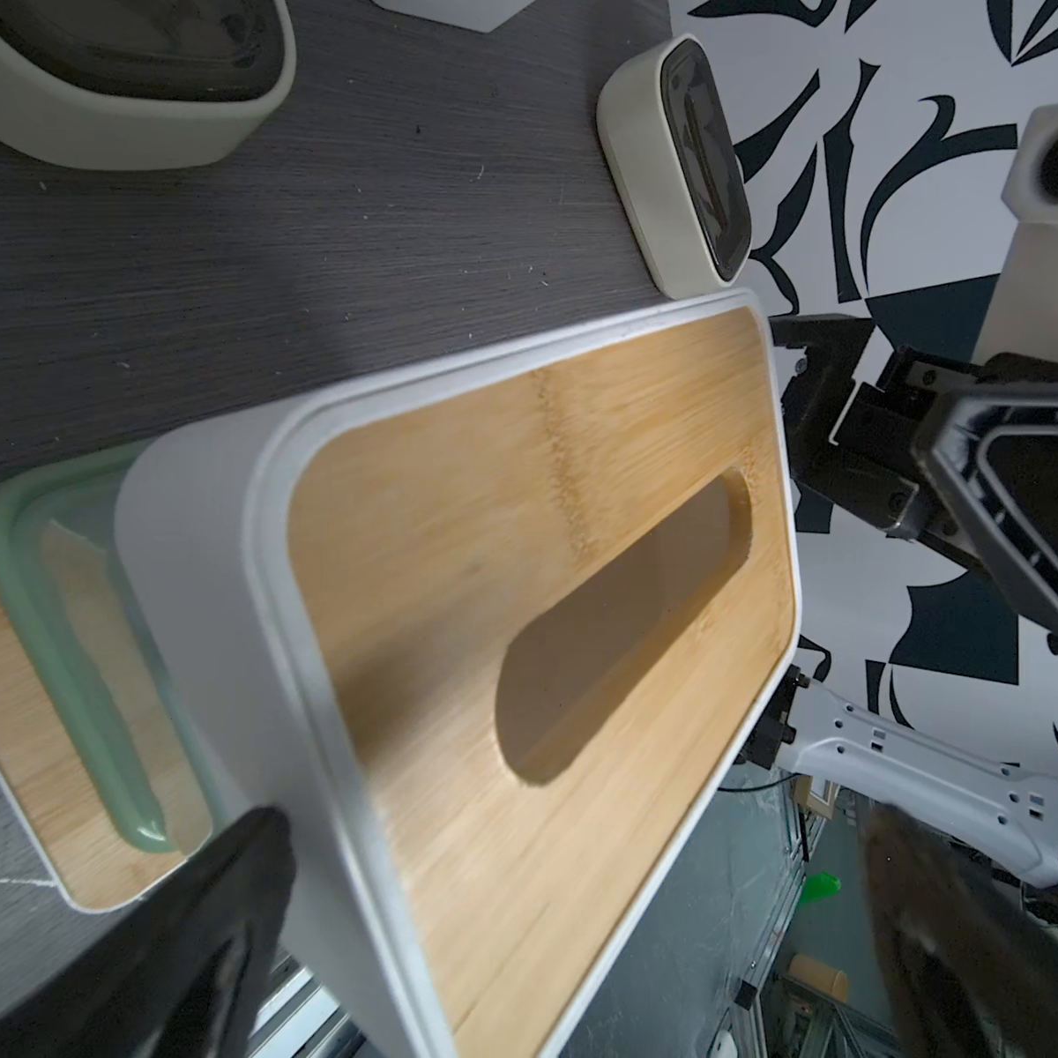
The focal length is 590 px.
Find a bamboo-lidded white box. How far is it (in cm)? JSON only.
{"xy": [460, 563], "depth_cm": 9.7}
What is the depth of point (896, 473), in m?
0.22
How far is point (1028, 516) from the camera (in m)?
0.15
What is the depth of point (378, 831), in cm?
8.5
